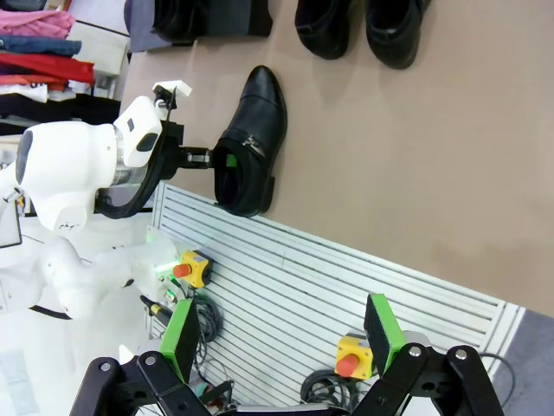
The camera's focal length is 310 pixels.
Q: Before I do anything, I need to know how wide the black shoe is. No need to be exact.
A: about 10 cm
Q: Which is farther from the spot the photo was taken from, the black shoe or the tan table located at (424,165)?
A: the black shoe
